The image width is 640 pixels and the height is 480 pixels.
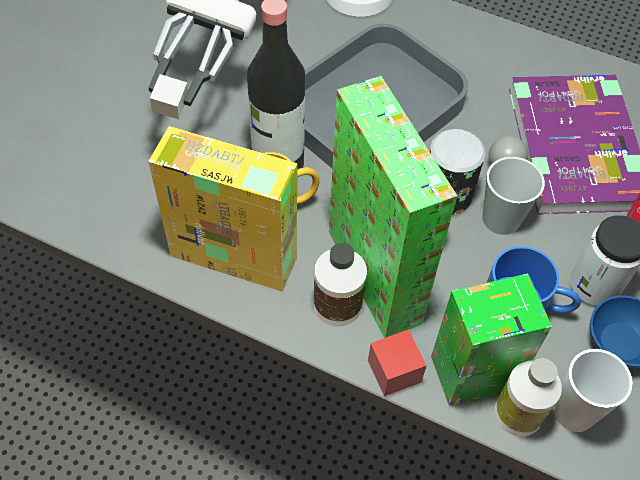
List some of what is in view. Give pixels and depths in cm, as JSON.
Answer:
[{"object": "bottle", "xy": [277, 90], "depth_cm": 109.0}, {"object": "cube", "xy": [396, 362], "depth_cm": 104.5}]

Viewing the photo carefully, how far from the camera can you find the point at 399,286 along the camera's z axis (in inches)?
39.58

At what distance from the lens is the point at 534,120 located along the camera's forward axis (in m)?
1.291

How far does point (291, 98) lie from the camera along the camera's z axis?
1.107 m

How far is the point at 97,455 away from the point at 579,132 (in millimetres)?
1057

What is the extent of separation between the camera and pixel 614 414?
1070 millimetres

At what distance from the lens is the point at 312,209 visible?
48.29 inches

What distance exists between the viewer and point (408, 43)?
1373 mm

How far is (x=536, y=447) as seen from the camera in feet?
3.429

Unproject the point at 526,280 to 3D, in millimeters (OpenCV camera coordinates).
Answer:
(233, 46, 968)

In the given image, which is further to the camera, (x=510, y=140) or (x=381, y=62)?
(x=381, y=62)

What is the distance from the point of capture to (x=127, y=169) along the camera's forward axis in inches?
49.49

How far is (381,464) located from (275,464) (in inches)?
7.99

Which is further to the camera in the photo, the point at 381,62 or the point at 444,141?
the point at 381,62

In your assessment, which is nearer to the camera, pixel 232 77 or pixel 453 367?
pixel 453 367

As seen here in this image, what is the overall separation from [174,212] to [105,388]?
2.489 ft

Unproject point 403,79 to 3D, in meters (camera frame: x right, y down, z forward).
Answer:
(0.133, -0.255, 1.362)

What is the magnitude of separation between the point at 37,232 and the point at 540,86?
2.562 feet
